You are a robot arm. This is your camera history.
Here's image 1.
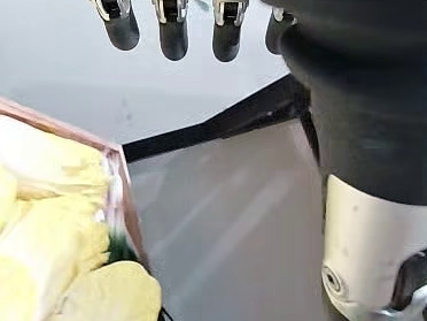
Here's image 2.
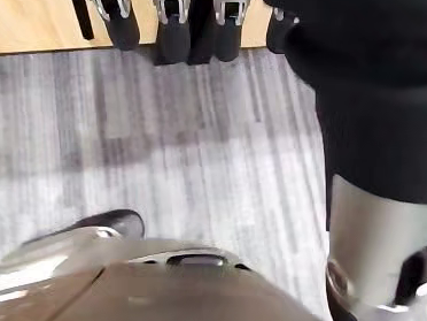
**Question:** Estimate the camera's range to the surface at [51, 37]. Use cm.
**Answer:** 57.8 cm

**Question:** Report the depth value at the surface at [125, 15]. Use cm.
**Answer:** 14.4 cm

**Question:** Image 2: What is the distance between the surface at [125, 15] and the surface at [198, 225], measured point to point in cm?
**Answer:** 53.2 cm

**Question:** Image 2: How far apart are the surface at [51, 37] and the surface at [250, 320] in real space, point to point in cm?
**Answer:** 59.9 cm

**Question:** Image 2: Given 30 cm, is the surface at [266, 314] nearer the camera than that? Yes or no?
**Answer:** yes

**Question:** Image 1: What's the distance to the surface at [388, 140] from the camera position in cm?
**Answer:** 6.6 cm

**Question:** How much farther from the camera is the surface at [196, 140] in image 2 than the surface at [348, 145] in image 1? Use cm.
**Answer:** 59.4 cm

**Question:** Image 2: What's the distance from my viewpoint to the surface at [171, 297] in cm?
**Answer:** 14.3 cm

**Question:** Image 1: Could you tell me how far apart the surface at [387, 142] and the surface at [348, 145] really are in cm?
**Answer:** 0.8 cm

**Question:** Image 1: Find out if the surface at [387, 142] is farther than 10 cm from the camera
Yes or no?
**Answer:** no

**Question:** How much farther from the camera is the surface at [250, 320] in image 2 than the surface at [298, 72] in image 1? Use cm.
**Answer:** 5.3 cm

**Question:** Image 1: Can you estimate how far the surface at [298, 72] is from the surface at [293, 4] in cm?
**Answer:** 1.4 cm

